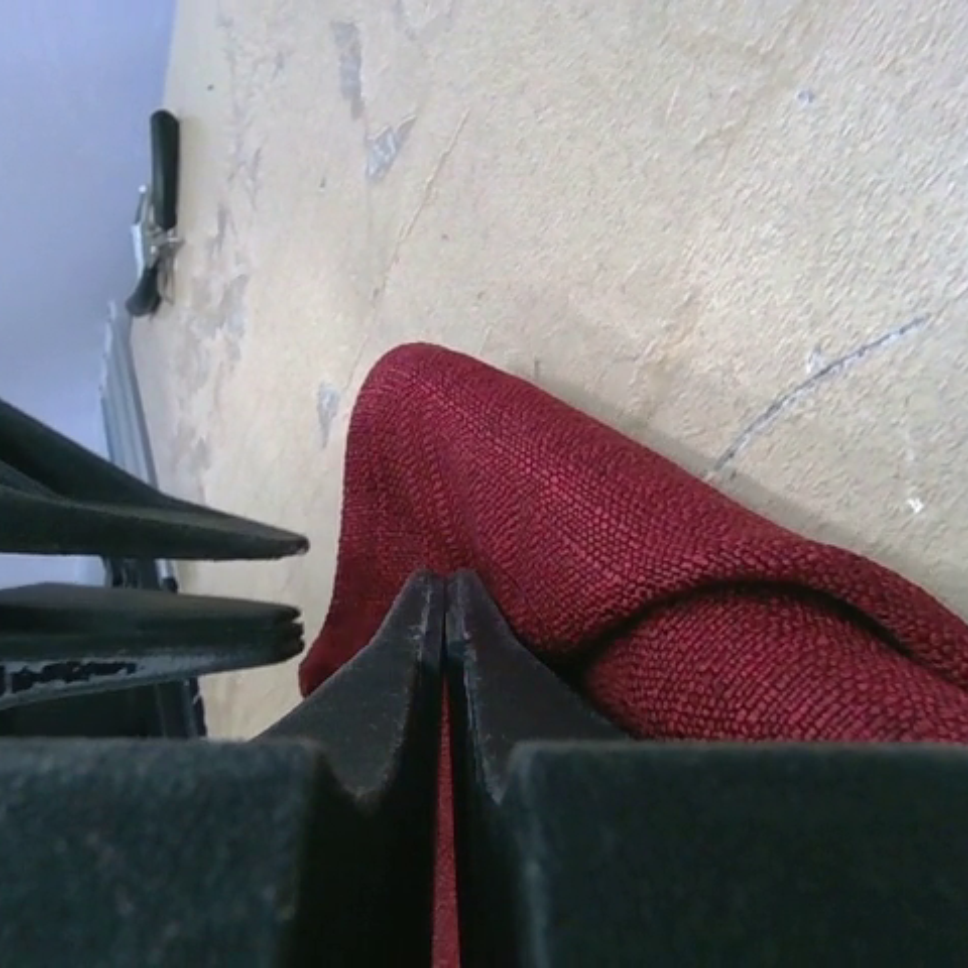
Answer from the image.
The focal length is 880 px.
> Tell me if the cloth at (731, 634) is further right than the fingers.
Yes.
